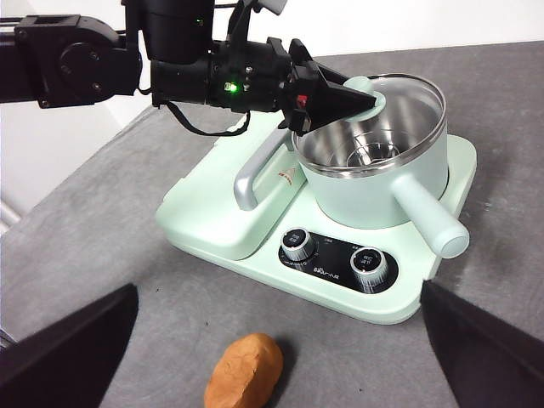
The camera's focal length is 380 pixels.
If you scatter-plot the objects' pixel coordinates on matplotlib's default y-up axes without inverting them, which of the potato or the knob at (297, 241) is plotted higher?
the potato
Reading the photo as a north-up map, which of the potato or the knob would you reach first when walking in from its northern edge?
the knob
